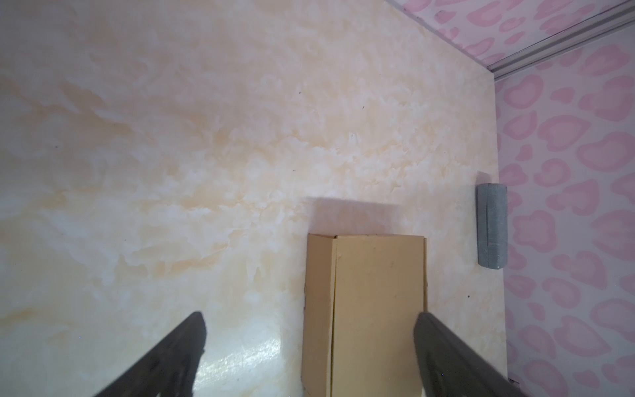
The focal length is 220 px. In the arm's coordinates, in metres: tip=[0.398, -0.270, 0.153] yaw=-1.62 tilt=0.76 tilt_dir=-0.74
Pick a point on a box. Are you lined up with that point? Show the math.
Box: pixel (364, 287)
Where the gripper would land if lowered vertically: (229, 267)
Gap right in the picture: about 0.126 m
Gap up in the picture: about -0.024 m
Picture right, in the arm's axes = (cos(yaw), sin(yaw)) = (cos(-1.62), sin(-1.62)) = (-0.049, -0.999)
Picture up, in the arm's axes = (-sin(yaw), cos(yaw)) = (0.999, -0.049)
Move = gap right * picture right + gap up * picture up = 0.126 * (-0.049, -0.999) + (-0.024) * (0.999, -0.049) = (-0.030, -0.125) m
New position = tip + move = (0.398, -0.270) + (-0.030, -0.125) = (0.368, -0.395) m
Distance to move = sqrt((-0.030)^2 + (-0.125)^2) = 0.129 m
Lined up (within 0.02 m)? 0.129 >= 0.02, so no
